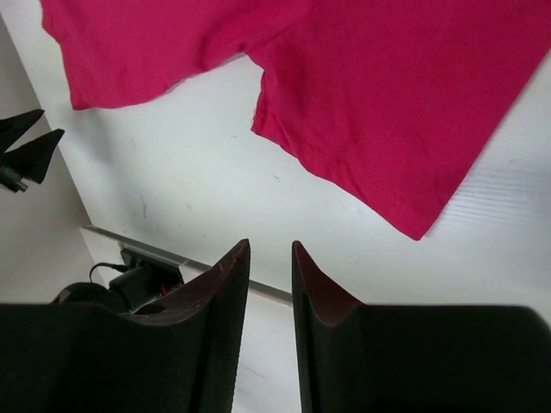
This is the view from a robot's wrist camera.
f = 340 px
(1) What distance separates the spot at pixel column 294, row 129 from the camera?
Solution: About 24.9 centimetres from the camera.
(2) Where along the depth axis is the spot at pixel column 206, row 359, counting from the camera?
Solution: Around 7.4 centimetres.
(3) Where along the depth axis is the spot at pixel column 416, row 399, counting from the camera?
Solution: Around 2.9 centimetres.
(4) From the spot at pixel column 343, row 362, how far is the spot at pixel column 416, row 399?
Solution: That's roughly 1.8 centimetres.
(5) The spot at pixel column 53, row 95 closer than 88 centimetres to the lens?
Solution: yes
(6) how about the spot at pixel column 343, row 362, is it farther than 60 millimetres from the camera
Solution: no
